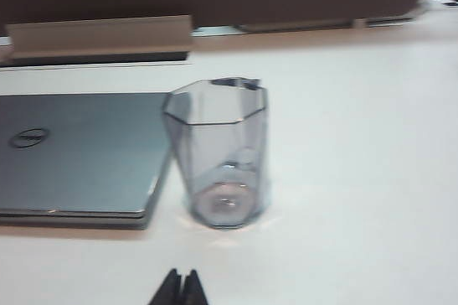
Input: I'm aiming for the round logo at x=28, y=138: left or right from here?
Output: From what I can see, left.
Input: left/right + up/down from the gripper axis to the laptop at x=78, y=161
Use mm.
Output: To line the gripper up with the laptop at x=78, y=161 in its own frame, it should move 137 mm to the left and 137 mm down.
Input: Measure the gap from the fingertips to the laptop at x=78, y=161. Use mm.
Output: About 312 mm straight-line.
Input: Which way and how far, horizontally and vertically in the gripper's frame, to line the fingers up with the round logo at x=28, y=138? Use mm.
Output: Move the gripper 209 mm to the left and 141 mm down.
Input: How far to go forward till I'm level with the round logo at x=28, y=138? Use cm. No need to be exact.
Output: 29 cm more.
